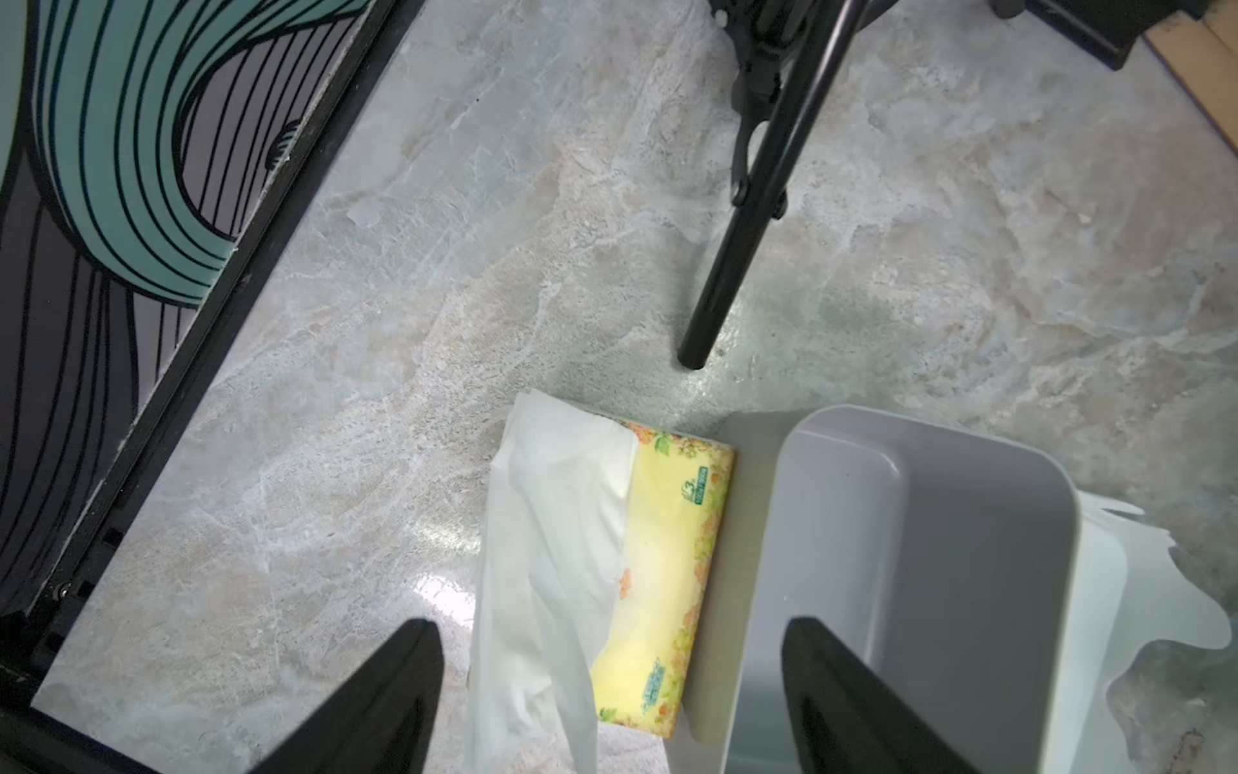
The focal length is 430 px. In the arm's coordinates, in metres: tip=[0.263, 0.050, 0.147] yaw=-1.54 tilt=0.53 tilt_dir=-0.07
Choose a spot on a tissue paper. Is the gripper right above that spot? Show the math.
Tissue paper: at (670, 570)
Spot straight below the gripper: (599, 546)
Error right in the image ≈ 0.030 m
Error up in the image ≈ -0.013 m
Image right, in the arm's axes = (cos(yaw), sin(yaw)) = (cos(-1.54), sin(-1.54)) = (0.031, -1.000)
Image up, in the arm's axes = (-sin(yaw), cos(yaw)) = (1.000, 0.031)
Move = error right · image right + error up · image up = 0.030 · (0.031, -1.000) + (-0.013) · (1.000, 0.031) = (-0.012, -0.030) m
New position = tip + move = (0.263, 0.050) + (-0.012, -0.030) = (0.251, 0.020) m
Distance to move = √((-0.012)² + (-0.030)²) = 0.032 m
Lined up (within 0.02 m)? 0.032 ≥ 0.02, so no
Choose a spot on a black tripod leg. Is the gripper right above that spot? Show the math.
Black tripod leg: at (729, 255)
Spot straight below the gripper: (599, 546)
Error right in the image ≈ 0.059 m
Error up in the image ≈ 0.114 m
Image right, in the arm's axes = (cos(yaw), sin(yaw)) = (cos(-1.54), sin(-1.54)) = (0.031, -1.000)
Image up, in the arm's axes = (-sin(yaw), cos(yaw)) = (1.000, 0.031)
Move = error right · image right + error up · image up = 0.059 · (0.031, -1.000) + 0.114 · (1.000, 0.031) = (0.116, -0.055) m
New position = tip + move = (0.263, 0.050) + (0.116, -0.055) = (0.379, -0.005) m
Distance to move = √(0.116² + (-0.055)²) = 0.128 m
Lined up (within 0.02 m)? 0.128 ≥ 0.02, so no
